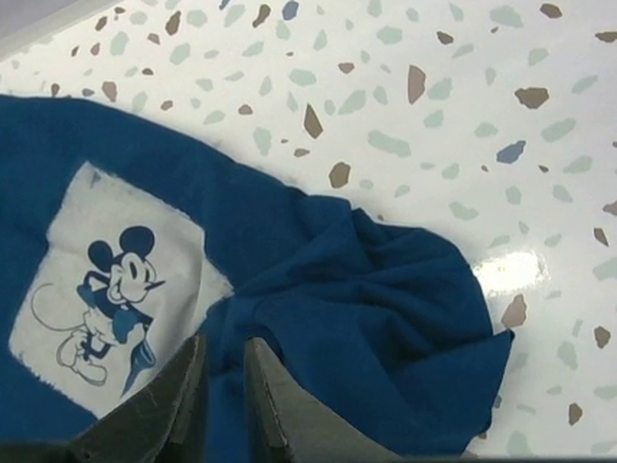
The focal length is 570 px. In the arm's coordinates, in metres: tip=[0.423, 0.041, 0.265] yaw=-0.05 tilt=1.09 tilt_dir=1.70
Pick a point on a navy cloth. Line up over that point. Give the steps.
Navy cloth: at (369, 309)
Spot straight below the gripper: (338, 371)
Error right in the image ≈ 0.019 m
Error up in the image ≈ 0.038 m
Image right, in the arm's axes = (cos(yaw), sin(yaw)) = (cos(-0.05), sin(-0.05)) = (0.999, -0.050)
Image up, in the arm's axes = (-sin(yaw), cos(yaw)) = (0.050, 0.999)
Move = error right · image right + error up · image up = 0.019 · (0.999, -0.050) + 0.038 · (0.050, 0.999) = (0.021, 0.037) m
New position = tip + move = (0.423, 0.041) + (0.021, 0.037) = (0.444, 0.078) m
Length of the move = √(0.021² + 0.037²) = 0.043 m
Lined up to begin with (within 0.02 m)? 0.043 ≥ 0.02, so no
